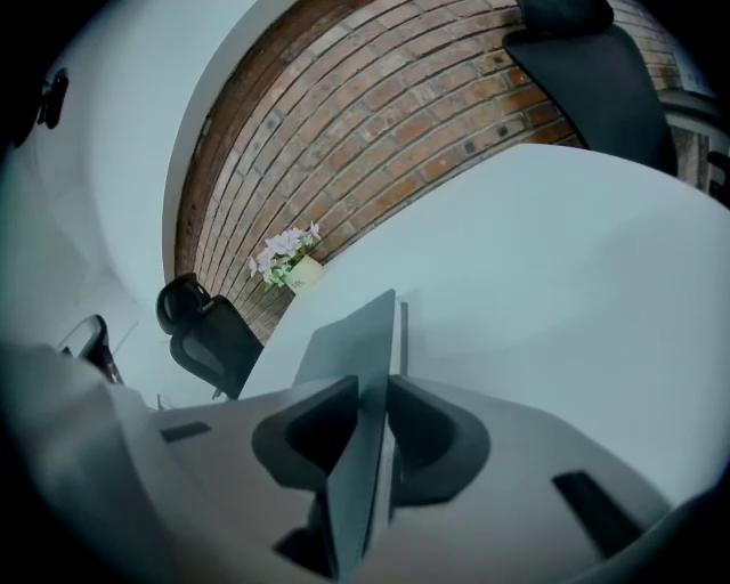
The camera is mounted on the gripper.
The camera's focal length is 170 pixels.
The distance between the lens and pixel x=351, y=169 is 0.427 meters.
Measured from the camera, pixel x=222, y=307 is 0.679 meters away.
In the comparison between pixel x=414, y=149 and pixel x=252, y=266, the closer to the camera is pixel x=414, y=149.
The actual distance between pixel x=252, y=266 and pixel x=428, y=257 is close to 0.505 meters.
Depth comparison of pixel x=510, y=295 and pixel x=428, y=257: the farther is pixel x=428, y=257.
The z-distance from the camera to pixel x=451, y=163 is 0.377 meters.
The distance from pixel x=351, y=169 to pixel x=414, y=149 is 0.180 meters.
